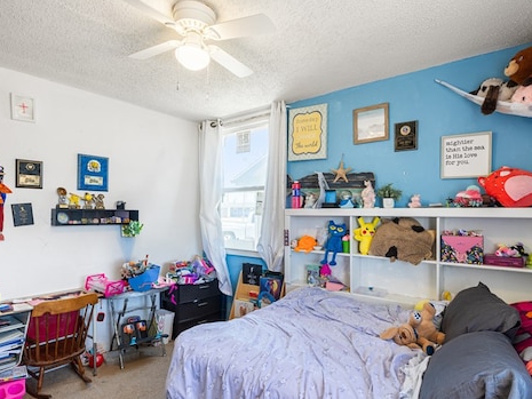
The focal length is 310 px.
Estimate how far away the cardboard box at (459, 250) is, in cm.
227.3
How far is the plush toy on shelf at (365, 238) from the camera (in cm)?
275.0
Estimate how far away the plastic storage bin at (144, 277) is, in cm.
309.6
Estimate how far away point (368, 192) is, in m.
2.76
